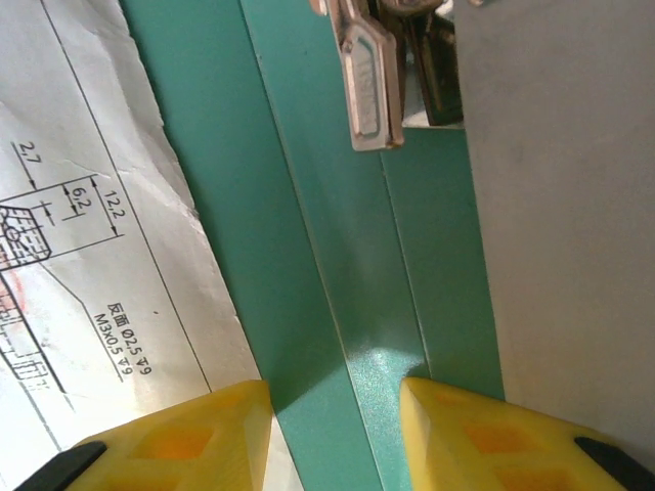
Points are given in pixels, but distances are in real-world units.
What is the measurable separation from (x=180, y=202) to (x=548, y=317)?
2.75 inches

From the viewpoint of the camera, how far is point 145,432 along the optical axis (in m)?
0.067

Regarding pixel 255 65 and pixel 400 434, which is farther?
pixel 400 434

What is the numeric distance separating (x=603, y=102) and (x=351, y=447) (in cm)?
9.4

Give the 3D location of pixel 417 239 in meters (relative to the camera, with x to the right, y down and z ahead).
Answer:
(0.017, -0.002, 0.075)

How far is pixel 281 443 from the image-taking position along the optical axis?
104mm

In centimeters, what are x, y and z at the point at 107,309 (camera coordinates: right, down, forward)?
(-4.7, 1.3, 8.7)

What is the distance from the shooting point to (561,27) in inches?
1.74

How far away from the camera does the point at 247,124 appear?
0.077 metres

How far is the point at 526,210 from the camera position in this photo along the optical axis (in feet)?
0.183

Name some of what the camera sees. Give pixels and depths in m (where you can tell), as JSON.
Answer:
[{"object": "metal clip", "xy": [368, 82]}, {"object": "open dark teal-green flat folder", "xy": [308, 234], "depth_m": 0.084}]

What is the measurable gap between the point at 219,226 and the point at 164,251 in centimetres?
1.2

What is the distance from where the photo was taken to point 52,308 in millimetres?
86

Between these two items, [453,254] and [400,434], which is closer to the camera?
[453,254]

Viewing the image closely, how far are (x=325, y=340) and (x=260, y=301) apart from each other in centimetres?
1.8

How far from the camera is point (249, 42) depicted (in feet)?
0.228

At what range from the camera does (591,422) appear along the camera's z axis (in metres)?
0.063
